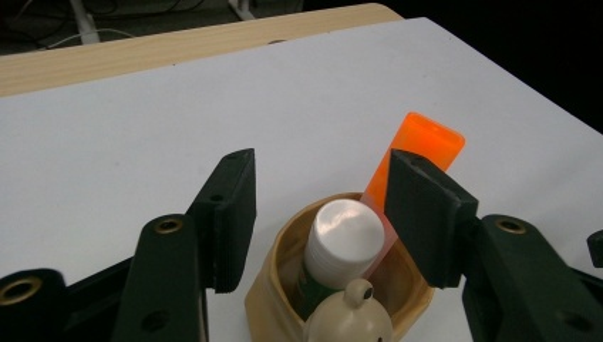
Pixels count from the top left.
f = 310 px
(1) Going by depth from the camera, is the white-capped tube near (342, 237) the nearer one relative to the spot at pixel (280, 52)? True or false?
Solution: True
(2) Going by depth from the camera, is the spot at pixel (317, 210) the nearer one relative to the orange marker near (424, 136)? True or false?
Solution: False
(3) Going by depth from the camera, is the spot at pixel (90, 42) the nearer one relative to the holder near (266, 285)? True or false?
Solution: False
(4) Going by depth from the camera, is the spot at pixel (228, 318) the nearer one relative to the spot at pixel (285, 311)? True or false?
Solution: False
(5) Going by depth from the camera, is the spot at pixel (132, 47) the nearer one relative to the spot at pixel (336, 210)? True or false?
Solution: False
(6) Length of the straight line joining the orange marker near (424, 136) and the spot at pixel (90, 42)? Answer in a sentence.
Solution: Between the orange marker near (424, 136) and the spot at pixel (90, 42), the distance is 154.5 cm.
